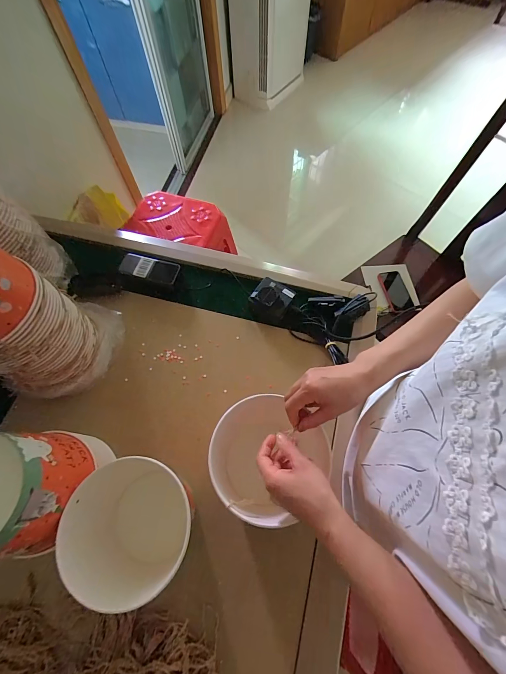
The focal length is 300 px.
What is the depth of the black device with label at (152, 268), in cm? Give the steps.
Opposite edges: (121, 262), (177, 276)
Actual size ≈ 12.7 cm
Apparent size = √((177 − 121)² + (276 − 262)²) = 58 px
Distance = focal length × actual size / apparent size = 300 × 12.7 / 58 = 65.7 cm
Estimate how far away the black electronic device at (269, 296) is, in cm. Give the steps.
Opposite edges: (254, 289), (287, 310)
Actual size ≈ 8.2 cm
Apparent size = √((287 − 254)² + (310 − 289)²) = 39 px
Distance = focal length × actual size / apparent size = 300 × 8.2 / 39 = 63.1 cm
